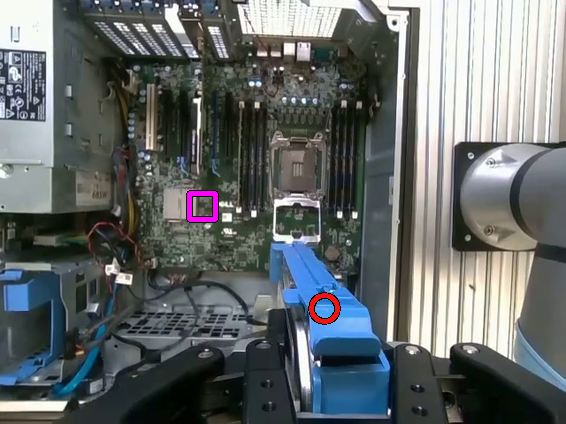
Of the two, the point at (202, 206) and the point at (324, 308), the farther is the point at (202, 206).
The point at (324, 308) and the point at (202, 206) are 39.0 cm apart.
